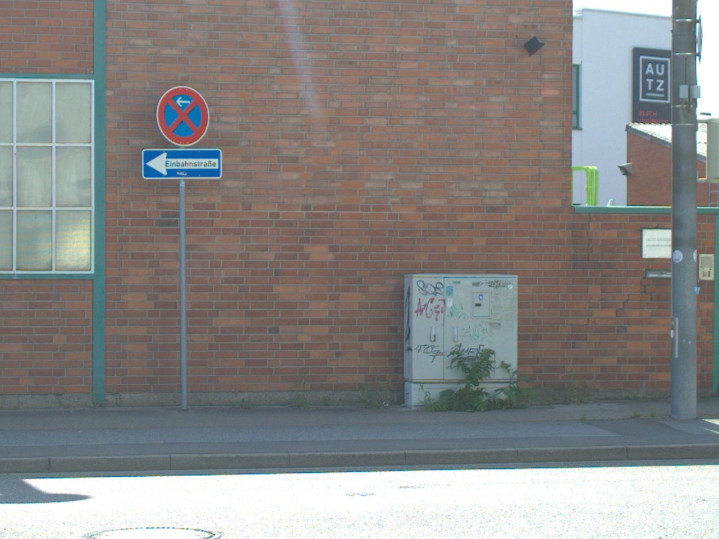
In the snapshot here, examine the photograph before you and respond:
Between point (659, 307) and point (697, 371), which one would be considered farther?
point (659, 307)

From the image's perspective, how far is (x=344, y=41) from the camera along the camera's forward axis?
65.4 feet

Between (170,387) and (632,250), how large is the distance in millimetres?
5108

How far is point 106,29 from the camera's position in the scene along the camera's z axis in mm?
19436

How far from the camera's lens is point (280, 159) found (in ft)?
64.4

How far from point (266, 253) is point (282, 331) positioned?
817 mm

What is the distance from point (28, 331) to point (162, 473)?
4136 mm

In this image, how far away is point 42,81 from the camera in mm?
19273

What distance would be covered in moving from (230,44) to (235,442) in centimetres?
468

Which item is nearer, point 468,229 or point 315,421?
point 315,421

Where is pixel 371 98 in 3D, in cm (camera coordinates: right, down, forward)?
(12, -176, 1998)

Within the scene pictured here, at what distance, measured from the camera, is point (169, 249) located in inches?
771

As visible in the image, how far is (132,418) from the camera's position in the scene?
61.3 ft

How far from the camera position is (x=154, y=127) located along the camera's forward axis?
64.0 feet

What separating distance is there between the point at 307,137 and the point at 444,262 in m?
1.94

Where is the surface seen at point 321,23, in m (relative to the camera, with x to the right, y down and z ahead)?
(-0.40, -2.52, 19.86)

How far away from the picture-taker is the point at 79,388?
1941cm

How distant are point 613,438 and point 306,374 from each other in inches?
143

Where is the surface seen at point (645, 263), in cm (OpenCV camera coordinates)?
(304, -7, 2059)

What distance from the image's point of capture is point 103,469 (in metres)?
15.7
